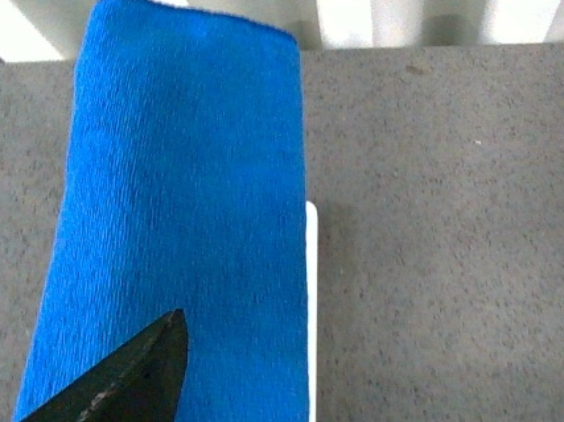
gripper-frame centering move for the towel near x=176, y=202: left 82 mm; down 35 mm
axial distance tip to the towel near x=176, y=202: 121 mm
